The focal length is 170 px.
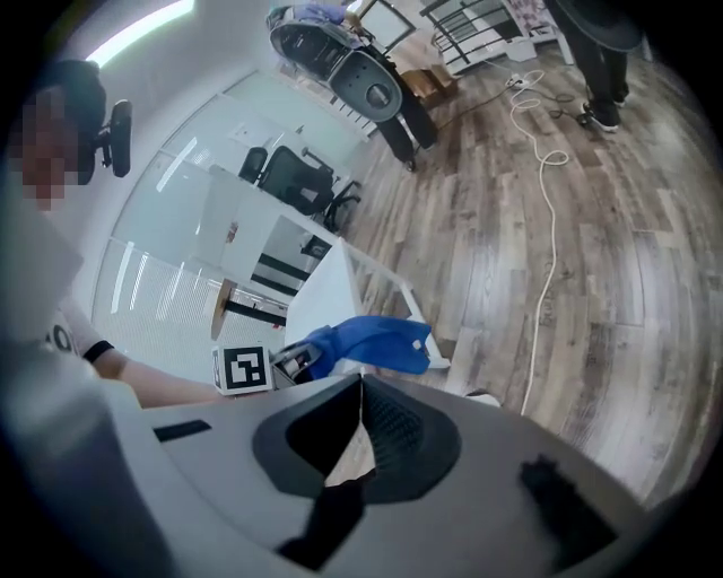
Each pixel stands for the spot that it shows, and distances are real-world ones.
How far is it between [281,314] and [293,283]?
0.396 m

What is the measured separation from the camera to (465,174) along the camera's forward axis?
734 millimetres

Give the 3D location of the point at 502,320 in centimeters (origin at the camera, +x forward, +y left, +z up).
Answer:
(46.1, -44.4, -9.5)

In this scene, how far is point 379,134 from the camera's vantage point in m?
2.169

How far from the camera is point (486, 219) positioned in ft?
1.961

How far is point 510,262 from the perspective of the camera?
1.603 feet

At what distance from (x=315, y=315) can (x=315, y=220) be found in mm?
1678

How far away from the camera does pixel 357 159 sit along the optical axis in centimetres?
242.2

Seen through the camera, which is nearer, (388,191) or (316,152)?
(388,191)

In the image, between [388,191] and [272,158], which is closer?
[272,158]

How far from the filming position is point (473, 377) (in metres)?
0.465

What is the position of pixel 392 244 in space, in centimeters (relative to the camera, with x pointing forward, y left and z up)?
(101.3, -16.9, 28.3)

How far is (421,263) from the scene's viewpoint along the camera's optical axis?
0.796 metres

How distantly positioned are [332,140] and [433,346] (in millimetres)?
3128

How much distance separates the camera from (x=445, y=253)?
0.711 metres

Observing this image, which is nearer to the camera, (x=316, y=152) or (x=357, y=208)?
(x=357, y=208)

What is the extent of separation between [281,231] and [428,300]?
1.879 m
